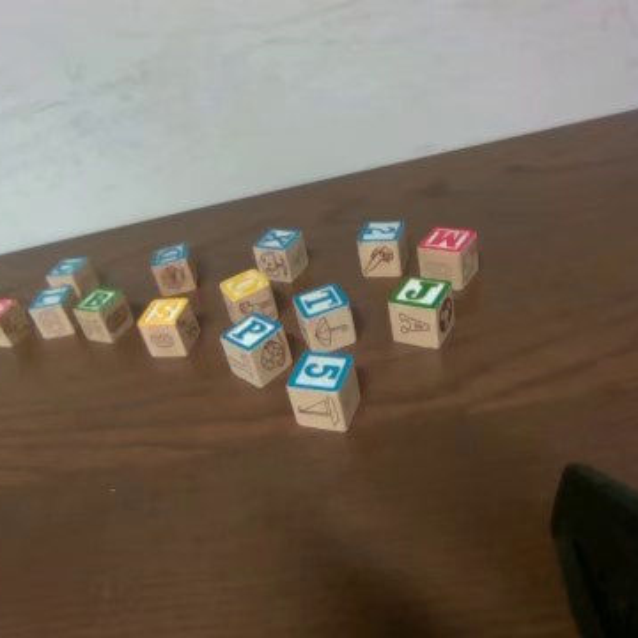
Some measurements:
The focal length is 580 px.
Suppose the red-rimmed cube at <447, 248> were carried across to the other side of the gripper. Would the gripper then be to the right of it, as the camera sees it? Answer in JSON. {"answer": "yes"}
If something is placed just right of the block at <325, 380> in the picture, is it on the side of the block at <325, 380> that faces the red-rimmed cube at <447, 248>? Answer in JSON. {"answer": "yes"}
